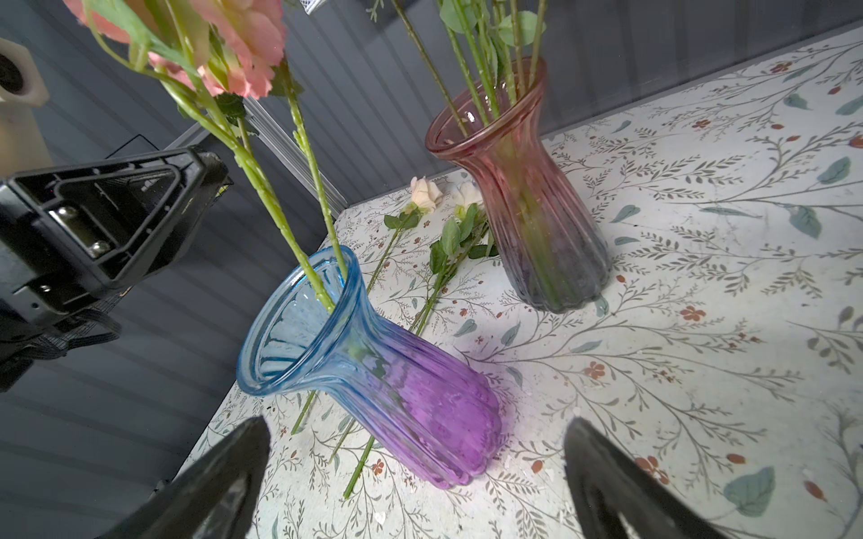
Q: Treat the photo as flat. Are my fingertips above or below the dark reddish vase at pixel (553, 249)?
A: Below.
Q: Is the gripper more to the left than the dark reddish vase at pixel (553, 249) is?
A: Yes.
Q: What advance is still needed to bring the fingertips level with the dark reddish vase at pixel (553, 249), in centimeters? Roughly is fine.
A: 18
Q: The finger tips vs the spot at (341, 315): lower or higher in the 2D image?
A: Lower.
